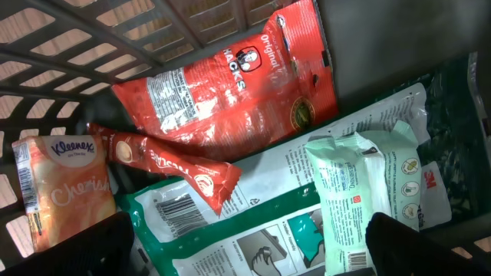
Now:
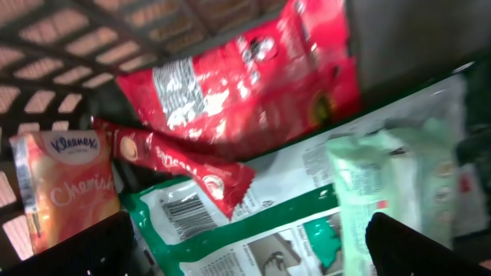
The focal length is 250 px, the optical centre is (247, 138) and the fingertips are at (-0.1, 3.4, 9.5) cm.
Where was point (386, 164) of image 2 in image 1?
[359, 162]
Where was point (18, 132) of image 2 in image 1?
[20, 137]
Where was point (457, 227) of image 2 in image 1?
[424, 219]
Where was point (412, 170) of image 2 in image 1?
[382, 168]
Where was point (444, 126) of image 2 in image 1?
[412, 128]
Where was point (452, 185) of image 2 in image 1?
[418, 180]
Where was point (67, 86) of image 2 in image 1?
[66, 94]
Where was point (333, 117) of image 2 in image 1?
[313, 121]
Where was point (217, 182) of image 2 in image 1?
[207, 181]
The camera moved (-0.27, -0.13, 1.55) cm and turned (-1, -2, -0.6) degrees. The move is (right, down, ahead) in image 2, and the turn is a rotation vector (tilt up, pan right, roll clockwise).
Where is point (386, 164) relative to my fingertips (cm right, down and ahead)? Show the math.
Same point in image 1: (359, 162)
Lens distortion: small
Corrected for the turn = (359, 162) rotated by (1, 2, 0.6) degrees = (369, 159)
Disparity in x = 369 − 386 = -17 px
Pixels from centre = 369 − 247 = 122 px
Depth = (focal length × move right − pixels from centre × move ahead) / disparity = (250 × (-0.27) − 122 × 1.55) / (-17) = (-67.5 − 189.1) / (-17) = -256.6 / (-17) = 15.1 cm
Right of the camera = (x − centre x) × depth / focal length = (386 − 247) × 15.1 / 250 = 8.4 cm
Down from the camera = (y − centre y) × depth / focal length = (164 − 138) × 15.1 / 250 = 1.6 cm
From the fingertips = (right, down, depth) − fingertips = (8.4, 1.6, 15.1) − (-0.1, 3.4, 9.5) = (8.5, -1.8, 5.6) cm
Between the fingers? no
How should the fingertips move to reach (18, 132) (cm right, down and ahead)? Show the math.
Same point in image 1: (20, 137)
Lens distortion: small
Corrected for the turn = (20, 137) rotated by (1, 2, 0.6) degrees = (35, 130)
Disparity in x = 35 − 18 = 17 px
Pixels from centre = 35 − 247 = -212 px
Depth = (focal length × move right − pixels from centre × move ahead) / disparity = (250 × (-0.27) − (-212) × 1.55) / 17 = (-67.5 − (-328.6)) / 17 = 261.1 / 17 = 15.4 cm
Right of the camera ≈ -14.3 cm
Down from the camera ≈ -0.4 cm
From the fingertips = (right, down, depth) − fingertips = (-14.3, -0.4, 15.4) − (-0.1, 3.4, 9.5) = (-14.2, -3.8, 5.9) cm
Between the fingers? no
